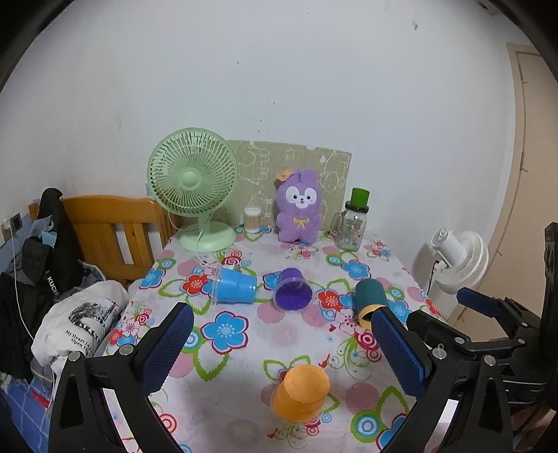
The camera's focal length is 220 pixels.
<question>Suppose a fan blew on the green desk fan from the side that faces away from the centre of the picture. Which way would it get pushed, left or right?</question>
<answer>right</answer>
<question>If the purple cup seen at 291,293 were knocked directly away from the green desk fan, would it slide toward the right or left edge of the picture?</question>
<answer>right</answer>
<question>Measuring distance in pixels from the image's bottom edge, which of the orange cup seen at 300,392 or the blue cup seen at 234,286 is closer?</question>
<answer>the orange cup</answer>
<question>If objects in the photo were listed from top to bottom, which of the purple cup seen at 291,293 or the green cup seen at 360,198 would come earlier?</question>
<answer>the green cup</answer>
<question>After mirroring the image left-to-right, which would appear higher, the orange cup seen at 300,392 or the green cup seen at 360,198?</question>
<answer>the green cup</answer>
